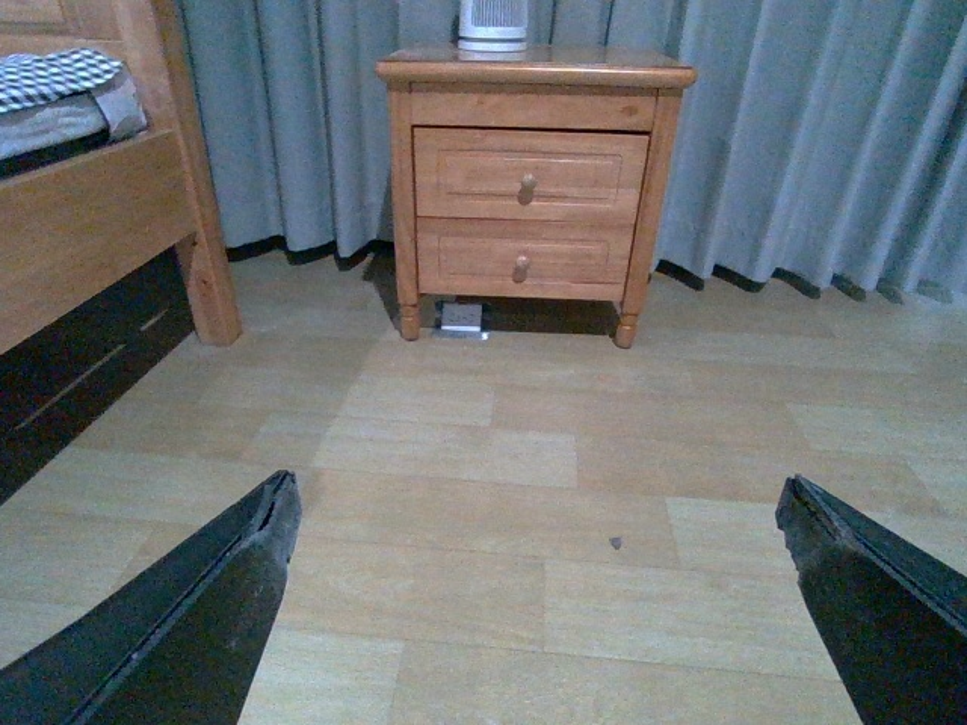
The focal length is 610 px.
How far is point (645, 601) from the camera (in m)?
0.68
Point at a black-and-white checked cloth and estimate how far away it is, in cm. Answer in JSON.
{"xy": [32, 79], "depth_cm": 74.8}
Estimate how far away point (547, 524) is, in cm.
78.2
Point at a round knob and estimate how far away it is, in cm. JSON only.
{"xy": [522, 265], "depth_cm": 105.0}
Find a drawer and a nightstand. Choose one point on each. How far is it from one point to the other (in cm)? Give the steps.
Drawer: pixel (475, 172), depth ≈ 97.2 cm
Nightstand: pixel (532, 154), depth ≈ 95.9 cm
Offset in the image plane ≈ 9.5 cm
Depth offset = 97.2 − 95.9 = 1.3 cm
Total distance = √(offset in the image plane² + depth offset²) = √(9.5² + 1.3²) = 9.6 cm
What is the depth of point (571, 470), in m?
0.88
